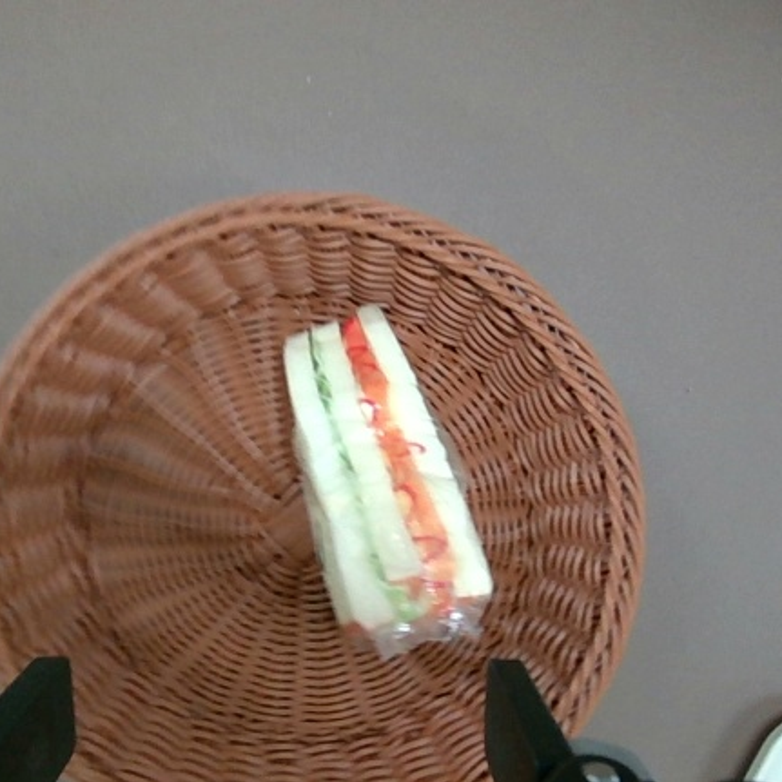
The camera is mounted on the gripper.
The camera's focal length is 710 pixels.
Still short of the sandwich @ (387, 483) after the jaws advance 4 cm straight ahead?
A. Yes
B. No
A
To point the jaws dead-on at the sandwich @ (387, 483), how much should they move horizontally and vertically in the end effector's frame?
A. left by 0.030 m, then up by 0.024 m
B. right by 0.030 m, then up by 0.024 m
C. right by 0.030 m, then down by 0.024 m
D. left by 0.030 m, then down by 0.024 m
B
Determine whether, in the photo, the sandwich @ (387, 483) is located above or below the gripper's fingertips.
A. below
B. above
B
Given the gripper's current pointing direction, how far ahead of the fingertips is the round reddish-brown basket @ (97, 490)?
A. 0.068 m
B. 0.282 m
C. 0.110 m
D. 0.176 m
D
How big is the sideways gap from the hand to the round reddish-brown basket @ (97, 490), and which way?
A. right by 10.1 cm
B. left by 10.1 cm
B
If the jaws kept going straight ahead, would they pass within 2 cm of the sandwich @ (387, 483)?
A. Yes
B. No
B
